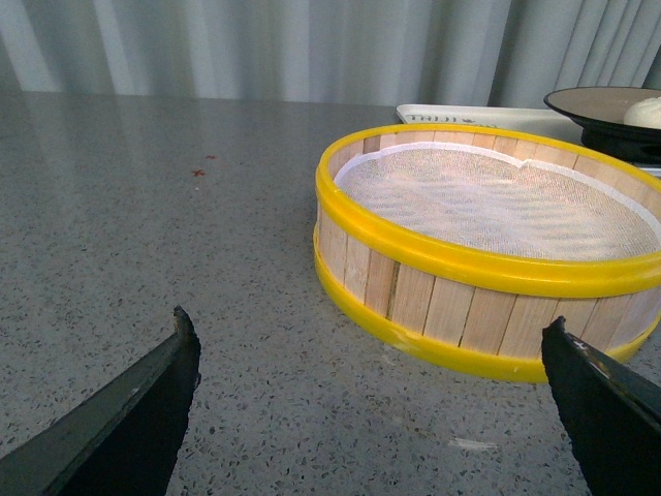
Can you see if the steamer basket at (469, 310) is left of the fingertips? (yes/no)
No.
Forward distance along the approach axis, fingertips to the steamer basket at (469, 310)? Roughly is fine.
70 millimetres.
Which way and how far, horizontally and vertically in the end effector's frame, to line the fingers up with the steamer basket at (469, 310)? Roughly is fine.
Right by 54 millimetres; down by 45 millimetres.
